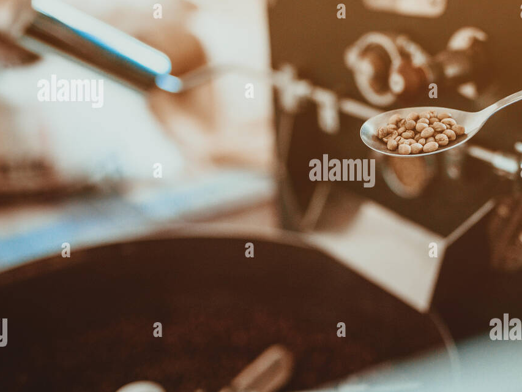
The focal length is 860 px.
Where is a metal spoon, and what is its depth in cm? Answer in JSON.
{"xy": [495, 107], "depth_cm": 49.9}
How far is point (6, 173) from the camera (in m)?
0.631
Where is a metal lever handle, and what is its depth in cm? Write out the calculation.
Pixel: (89, 41)
Edges: (19, 11), (169, 73)
Size in the image = sqrt((169 - 19)**2 + (73 - 11)**2) = 162 px
Actual size ~ 11.1 cm
Depth = focal length * actual size / size in the image = 860 * 11.1 / 162 = 58.9 cm
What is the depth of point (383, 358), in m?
0.605
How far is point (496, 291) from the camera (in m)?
0.586
